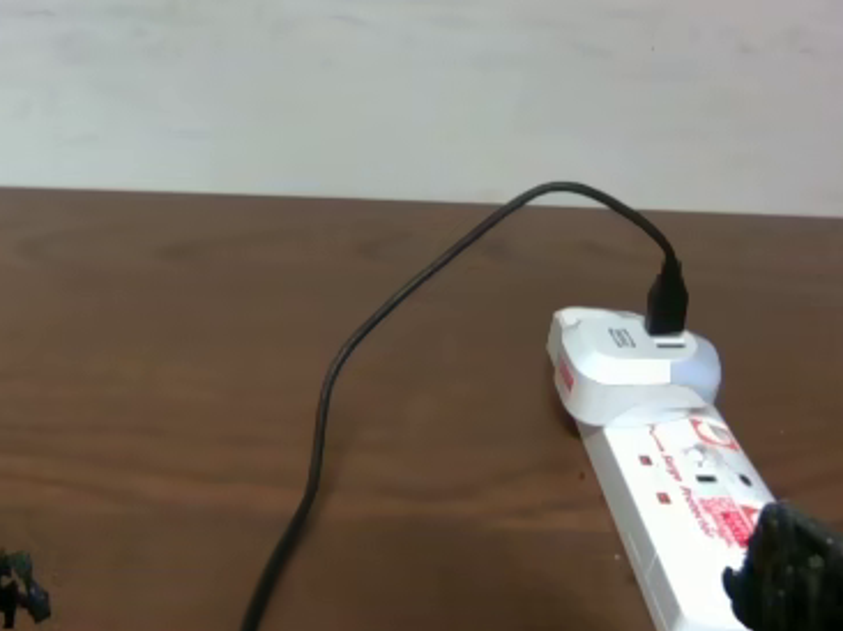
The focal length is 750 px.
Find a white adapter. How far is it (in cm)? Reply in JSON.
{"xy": [687, 493], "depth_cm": 30.8}
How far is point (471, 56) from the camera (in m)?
0.563
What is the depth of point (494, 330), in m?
0.456
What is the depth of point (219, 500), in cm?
33.2
